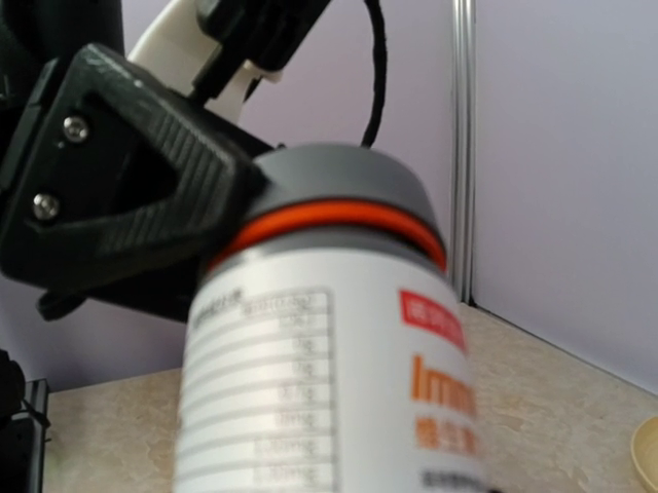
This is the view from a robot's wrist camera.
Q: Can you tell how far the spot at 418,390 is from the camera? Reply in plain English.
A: Close to 6.9 cm.
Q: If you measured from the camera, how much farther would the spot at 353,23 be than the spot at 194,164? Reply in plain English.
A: I'd say 69.6 cm.
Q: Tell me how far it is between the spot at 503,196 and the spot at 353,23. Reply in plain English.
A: That's roughly 38.1 cm.
